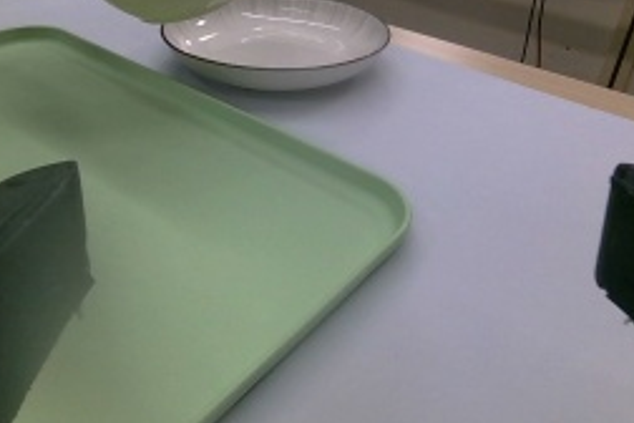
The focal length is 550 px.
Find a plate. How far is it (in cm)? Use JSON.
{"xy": [278, 41], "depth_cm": 47.7}
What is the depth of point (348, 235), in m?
0.266
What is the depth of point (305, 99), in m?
0.393
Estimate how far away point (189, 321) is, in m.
0.220
